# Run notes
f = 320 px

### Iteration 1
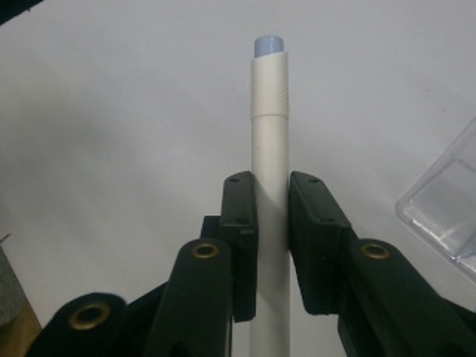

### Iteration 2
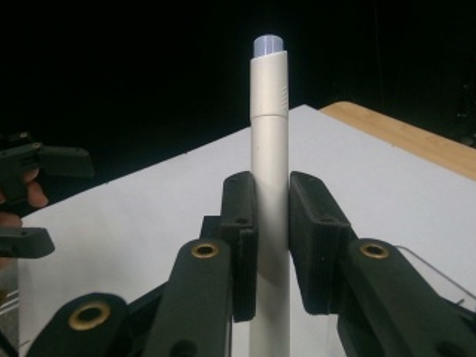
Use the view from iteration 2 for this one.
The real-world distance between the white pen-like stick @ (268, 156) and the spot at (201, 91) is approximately 93 cm.
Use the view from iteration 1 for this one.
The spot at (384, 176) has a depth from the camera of 21 cm.
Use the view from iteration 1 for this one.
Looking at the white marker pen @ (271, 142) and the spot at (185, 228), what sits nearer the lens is the white marker pen @ (271, 142).
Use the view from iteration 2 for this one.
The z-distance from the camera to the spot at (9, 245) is 20 cm.
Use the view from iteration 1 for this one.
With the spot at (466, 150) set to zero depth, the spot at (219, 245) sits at -6 cm.
